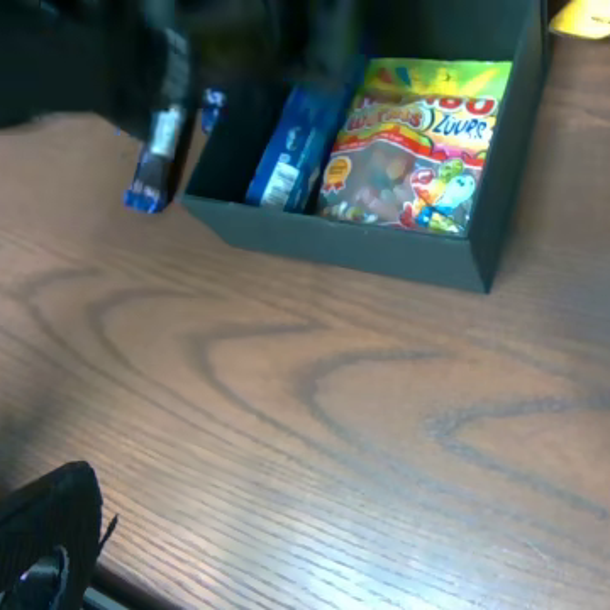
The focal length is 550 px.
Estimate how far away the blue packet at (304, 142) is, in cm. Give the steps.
Actual size ≈ 4.1 cm
Opposite edges: (275, 130), (328, 153)
Size in pixels = sqrt((328 - 275)^2 + (153 - 130)^2) = 58 px
Distance from the camera = focal length * actual size / size in pixels = 550 * 4.1 / 58 = 38.9 cm
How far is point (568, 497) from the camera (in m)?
0.30
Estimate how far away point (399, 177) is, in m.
0.39
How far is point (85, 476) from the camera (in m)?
0.09
